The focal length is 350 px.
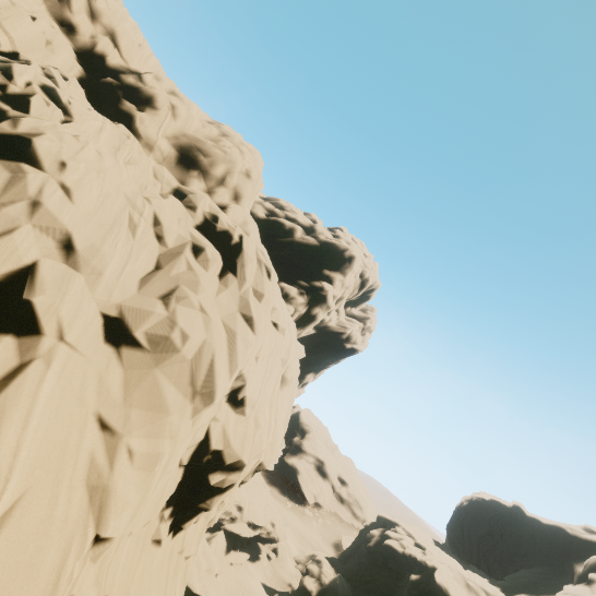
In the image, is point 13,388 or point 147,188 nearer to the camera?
point 13,388

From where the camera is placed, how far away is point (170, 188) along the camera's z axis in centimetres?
2026

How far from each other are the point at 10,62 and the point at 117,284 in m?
11.9

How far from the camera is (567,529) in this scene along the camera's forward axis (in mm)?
49231

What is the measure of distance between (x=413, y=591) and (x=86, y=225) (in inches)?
1972

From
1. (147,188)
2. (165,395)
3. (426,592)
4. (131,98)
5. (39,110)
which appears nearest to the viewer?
(165,395)

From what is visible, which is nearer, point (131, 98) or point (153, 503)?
point (153, 503)

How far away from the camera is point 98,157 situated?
15250mm

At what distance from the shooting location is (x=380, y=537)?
53246 millimetres

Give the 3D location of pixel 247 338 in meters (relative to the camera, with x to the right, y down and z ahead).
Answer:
(-2.23, 1.81, 15.98)

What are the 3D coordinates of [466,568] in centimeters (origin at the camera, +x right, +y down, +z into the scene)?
(2432, 3862, 4970)

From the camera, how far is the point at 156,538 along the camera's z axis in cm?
1445

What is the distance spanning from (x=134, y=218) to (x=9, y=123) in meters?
4.89

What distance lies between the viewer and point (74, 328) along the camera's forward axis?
37.1 ft

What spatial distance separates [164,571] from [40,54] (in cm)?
2580

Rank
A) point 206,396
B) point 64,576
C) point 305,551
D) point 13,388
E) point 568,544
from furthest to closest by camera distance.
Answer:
point 305,551 → point 568,544 → point 206,396 → point 13,388 → point 64,576

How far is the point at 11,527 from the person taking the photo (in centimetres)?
802

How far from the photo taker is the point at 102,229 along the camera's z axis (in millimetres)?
13398

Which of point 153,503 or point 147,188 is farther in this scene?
point 147,188

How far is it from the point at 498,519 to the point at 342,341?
43.8 metres

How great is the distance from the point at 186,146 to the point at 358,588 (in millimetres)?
56969

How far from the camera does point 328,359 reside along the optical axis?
5129cm

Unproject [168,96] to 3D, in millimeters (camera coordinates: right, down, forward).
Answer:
(-9011, -14215, 24799)
